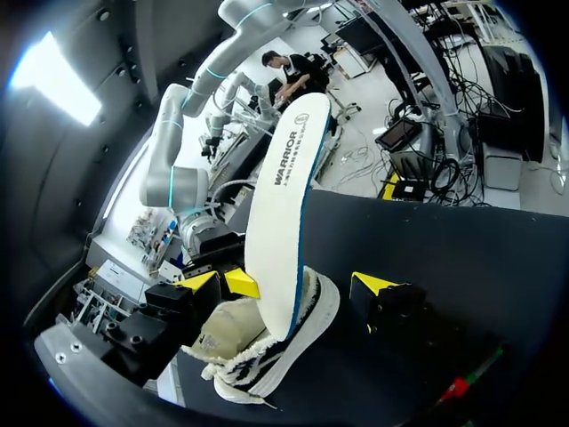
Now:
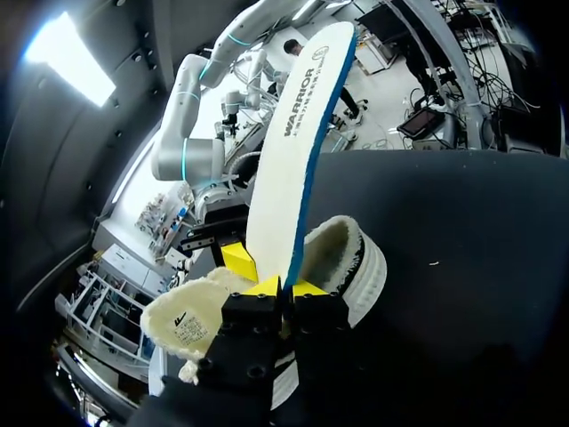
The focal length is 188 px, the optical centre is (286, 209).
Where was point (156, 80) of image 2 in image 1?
[140, 93]
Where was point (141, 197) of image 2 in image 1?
[131, 211]
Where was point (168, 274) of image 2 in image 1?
hidden
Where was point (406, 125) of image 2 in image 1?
[384, 137]
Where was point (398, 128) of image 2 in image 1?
[376, 140]
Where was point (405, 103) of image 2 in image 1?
[386, 109]
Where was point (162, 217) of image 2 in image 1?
[152, 230]
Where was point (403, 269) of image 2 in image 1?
[348, 299]
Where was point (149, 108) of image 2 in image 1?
[135, 121]
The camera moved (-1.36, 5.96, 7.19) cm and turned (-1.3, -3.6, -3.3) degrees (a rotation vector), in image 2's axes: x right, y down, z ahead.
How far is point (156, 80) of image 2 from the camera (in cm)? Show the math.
In image 1: (140, 93)
Lens distortion: too large to triangulate
Estimated depth ≈ 263.2 cm
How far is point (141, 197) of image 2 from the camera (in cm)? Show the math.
In image 1: (131, 211)
Lens distortion: too large to triangulate
Estimated depth ≈ 371.3 cm
